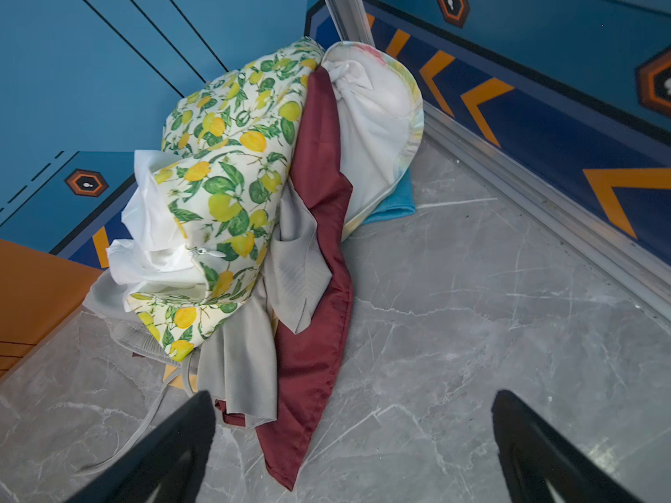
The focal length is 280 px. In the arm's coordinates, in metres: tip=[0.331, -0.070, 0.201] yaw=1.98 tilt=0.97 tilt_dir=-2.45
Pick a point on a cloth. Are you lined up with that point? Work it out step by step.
Cloth: at (390, 204)
Where the gripper would land if lowered straight down: (429, 394)
Gap right in the image ~ -0.017 m
Gap up in the image ~ 0.176 m
Image right, in the arm's axes = (cos(yaw), sin(yaw)) = (cos(1.98), sin(1.98)) = (-0.398, 0.917)
Image up, in the arm's axes = (-sin(yaw), cos(yaw)) = (-0.917, -0.398)
Move = gap right * image right + gap up * image up = -0.017 * (-0.398, 0.917) + 0.176 * (-0.917, -0.398) = (-0.155, -0.086) m
Goal = tip + move = (0.331, -0.070) + (-0.155, -0.086) = (0.176, -0.156) m
Length of the move = sqrt((-0.155)**2 + (-0.086)**2) = 0.177 m
Lined up (within 0.02 m)? 0.177 >= 0.02, so no
